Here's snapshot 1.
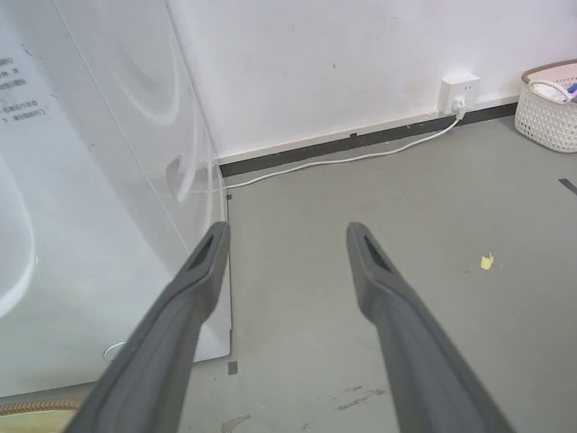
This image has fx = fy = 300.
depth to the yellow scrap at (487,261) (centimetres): 57.5
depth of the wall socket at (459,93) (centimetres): 79.8
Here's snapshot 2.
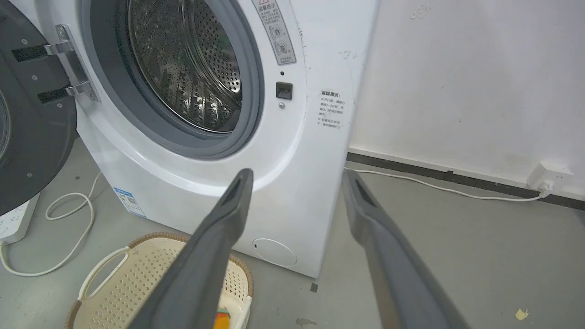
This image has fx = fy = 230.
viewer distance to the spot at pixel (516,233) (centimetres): 67.5
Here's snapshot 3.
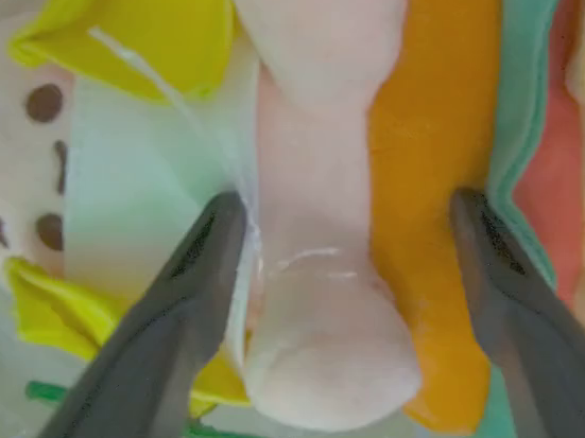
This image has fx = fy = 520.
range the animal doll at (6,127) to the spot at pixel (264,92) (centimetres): 5.8
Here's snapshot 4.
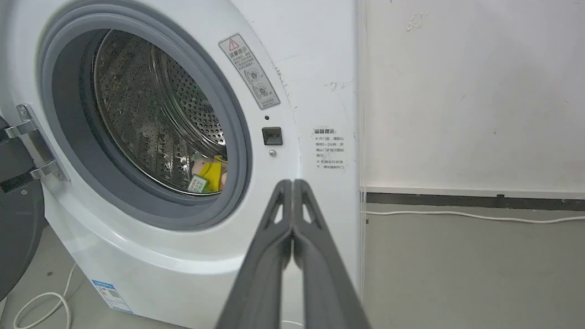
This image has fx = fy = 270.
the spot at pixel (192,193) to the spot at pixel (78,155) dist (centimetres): 19.6
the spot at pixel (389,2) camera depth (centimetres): 66.6
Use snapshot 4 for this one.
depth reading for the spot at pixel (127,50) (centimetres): 49.1
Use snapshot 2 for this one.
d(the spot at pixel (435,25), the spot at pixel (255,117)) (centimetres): 61.6
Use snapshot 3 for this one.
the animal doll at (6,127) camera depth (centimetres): 11.6
